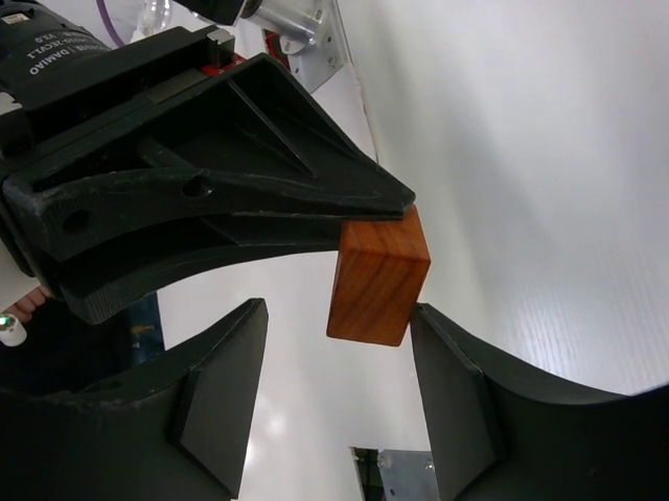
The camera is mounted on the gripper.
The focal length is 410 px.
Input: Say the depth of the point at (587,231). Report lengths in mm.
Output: 294mm
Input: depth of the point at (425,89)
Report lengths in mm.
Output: 386mm
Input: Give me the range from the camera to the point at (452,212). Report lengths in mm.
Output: 369mm
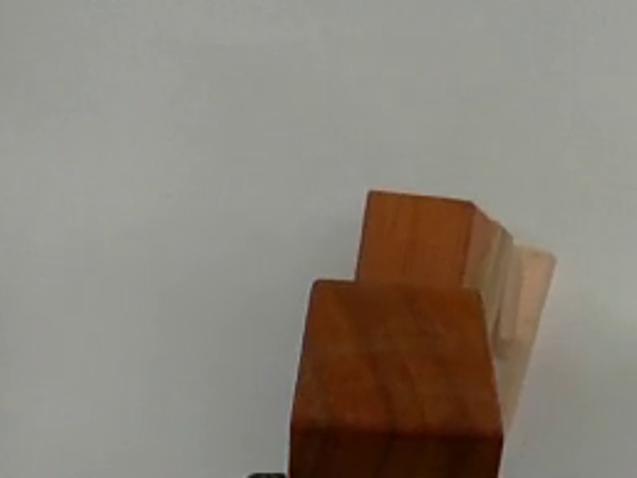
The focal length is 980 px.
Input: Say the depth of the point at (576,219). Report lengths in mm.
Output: 346mm
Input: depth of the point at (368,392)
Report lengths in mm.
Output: 138mm
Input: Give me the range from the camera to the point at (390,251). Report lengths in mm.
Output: 263mm
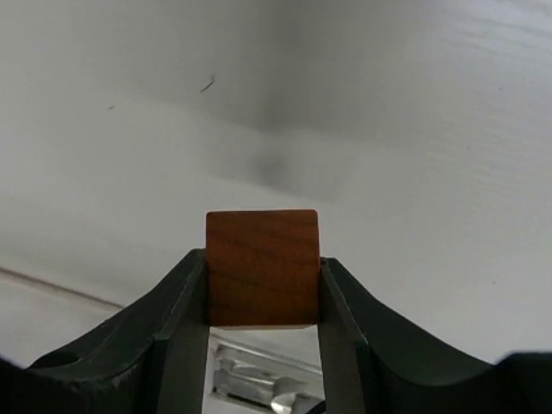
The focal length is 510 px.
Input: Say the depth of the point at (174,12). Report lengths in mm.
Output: 167mm
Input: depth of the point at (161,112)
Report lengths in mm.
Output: 207mm
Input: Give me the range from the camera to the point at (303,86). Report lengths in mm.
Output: 179mm
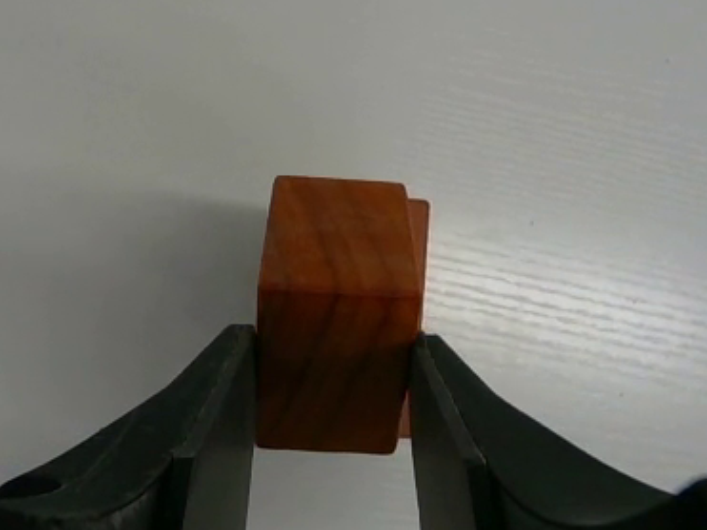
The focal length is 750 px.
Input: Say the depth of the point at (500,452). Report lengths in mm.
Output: 86mm
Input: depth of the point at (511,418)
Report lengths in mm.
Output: 98mm
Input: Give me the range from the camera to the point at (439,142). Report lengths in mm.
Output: 293mm
